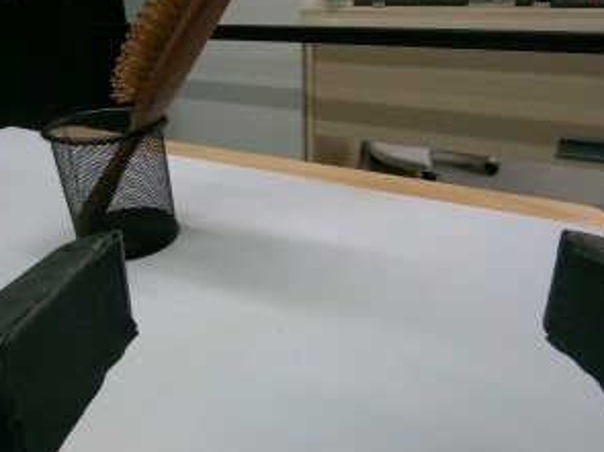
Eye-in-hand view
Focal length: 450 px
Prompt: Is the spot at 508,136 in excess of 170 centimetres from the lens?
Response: nope

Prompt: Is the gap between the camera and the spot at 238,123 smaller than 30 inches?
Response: nope

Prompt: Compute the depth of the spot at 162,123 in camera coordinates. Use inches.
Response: Roughly 12.9 inches from the viewpoint.

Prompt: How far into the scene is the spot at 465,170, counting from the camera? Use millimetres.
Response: 2064 millimetres from the camera.

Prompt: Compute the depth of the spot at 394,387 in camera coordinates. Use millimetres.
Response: 234 millimetres, roughly.

